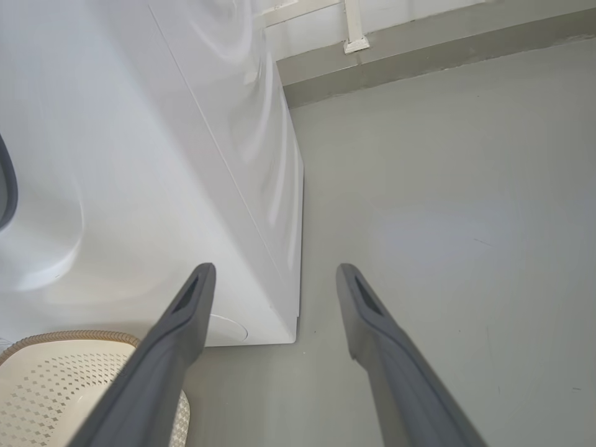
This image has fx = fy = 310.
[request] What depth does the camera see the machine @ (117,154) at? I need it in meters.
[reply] It's 0.183 meters away.
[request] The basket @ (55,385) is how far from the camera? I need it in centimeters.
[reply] 41.7 centimeters.
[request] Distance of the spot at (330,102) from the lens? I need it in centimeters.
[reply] Close to 91.3 centimeters.
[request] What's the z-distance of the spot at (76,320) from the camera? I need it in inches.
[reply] Its depth is about 14.8 inches.
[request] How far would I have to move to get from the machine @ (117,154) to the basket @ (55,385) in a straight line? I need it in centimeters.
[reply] 45.2 centimeters
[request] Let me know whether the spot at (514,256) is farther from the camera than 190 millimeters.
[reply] Yes
